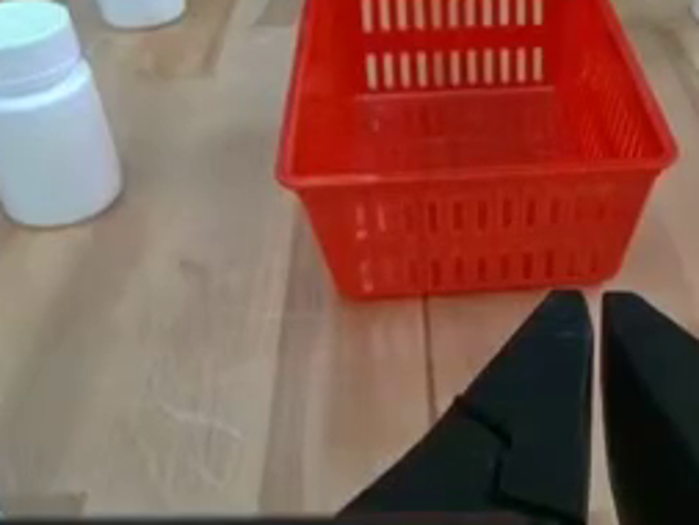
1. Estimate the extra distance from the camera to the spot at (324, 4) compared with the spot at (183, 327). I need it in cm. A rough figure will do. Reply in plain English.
The spot at (324, 4) is farther by 5 centimeters.
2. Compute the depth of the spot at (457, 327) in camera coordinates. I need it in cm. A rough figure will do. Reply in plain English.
Roughly 28 centimeters.
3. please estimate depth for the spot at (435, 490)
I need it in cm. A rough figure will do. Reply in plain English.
Around 6 centimeters.
